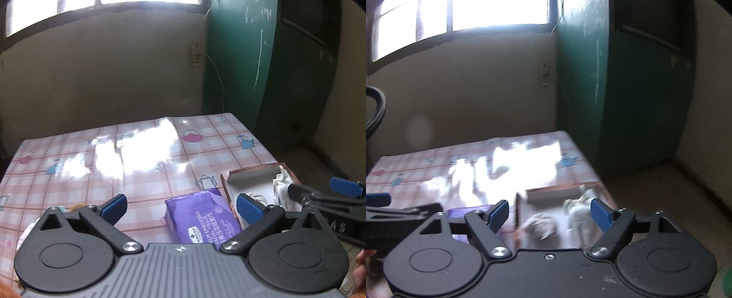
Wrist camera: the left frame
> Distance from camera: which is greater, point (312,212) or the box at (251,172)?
the box at (251,172)
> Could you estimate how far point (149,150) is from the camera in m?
0.462 meters
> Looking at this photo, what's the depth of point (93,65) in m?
0.812 meters
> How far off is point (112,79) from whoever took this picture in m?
0.917 meters
